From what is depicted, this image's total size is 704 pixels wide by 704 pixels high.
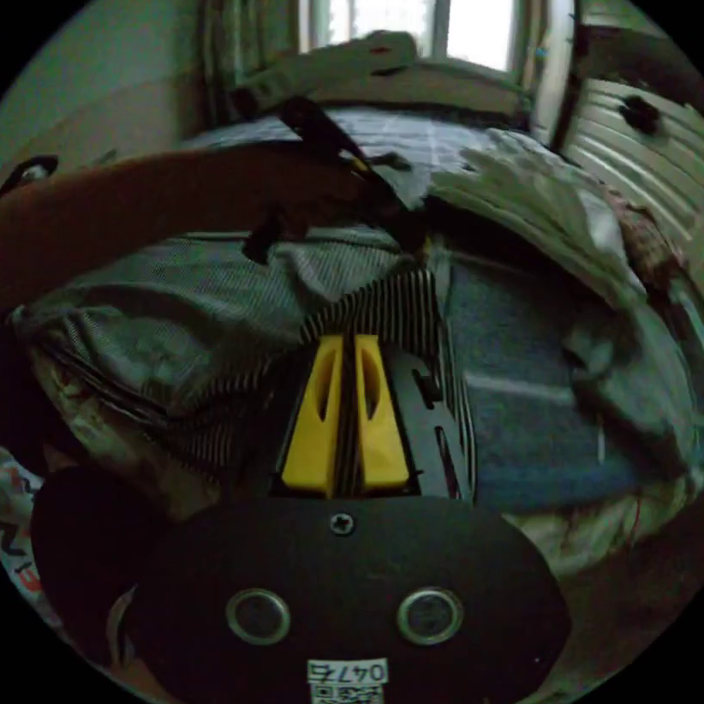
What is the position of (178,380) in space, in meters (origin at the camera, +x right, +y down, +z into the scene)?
(-0.228, 0.040, 0.269)

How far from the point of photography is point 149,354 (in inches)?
11.20

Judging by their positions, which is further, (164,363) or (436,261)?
(436,261)

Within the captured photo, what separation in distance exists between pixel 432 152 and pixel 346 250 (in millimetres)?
811

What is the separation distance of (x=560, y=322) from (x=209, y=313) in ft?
1.835

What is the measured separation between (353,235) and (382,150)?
0.677 m

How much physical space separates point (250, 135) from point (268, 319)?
1468 mm

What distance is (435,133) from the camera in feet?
3.194

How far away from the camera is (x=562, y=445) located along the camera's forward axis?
219 mm

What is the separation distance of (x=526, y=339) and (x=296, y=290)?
349 millimetres

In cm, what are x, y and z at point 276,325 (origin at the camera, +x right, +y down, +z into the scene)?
(-10.2, -3.5, 31.2)

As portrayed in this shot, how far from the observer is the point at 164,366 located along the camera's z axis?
27.7cm

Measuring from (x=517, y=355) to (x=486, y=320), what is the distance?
0.226 ft

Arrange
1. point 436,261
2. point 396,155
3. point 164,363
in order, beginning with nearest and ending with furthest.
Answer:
point 164,363 → point 436,261 → point 396,155

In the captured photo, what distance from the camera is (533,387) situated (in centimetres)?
26.3

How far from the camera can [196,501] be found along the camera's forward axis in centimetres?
21.4

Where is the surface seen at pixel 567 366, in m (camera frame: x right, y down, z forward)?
(0.319, 0.026, 0.270)

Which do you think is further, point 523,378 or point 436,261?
point 436,261

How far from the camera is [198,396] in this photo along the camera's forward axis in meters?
0.256

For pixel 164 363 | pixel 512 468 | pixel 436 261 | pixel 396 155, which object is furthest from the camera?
pixel 396 155

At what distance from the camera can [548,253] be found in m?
0.308

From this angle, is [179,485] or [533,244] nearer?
[179,485]

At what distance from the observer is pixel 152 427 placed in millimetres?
239
